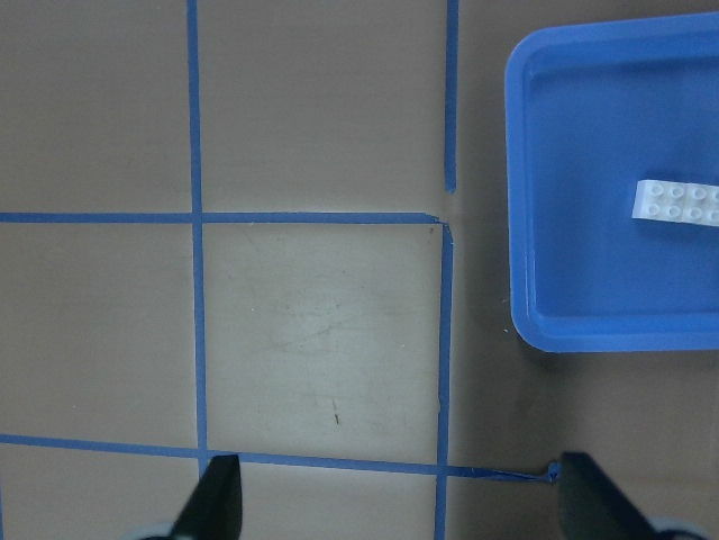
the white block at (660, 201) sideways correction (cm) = 23.1 right
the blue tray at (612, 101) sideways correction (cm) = 19.9 right
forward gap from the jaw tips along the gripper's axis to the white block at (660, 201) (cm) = 28.2
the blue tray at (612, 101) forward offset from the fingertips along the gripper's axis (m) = 0.306
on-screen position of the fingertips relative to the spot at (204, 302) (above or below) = below
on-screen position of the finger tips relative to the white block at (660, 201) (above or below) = below
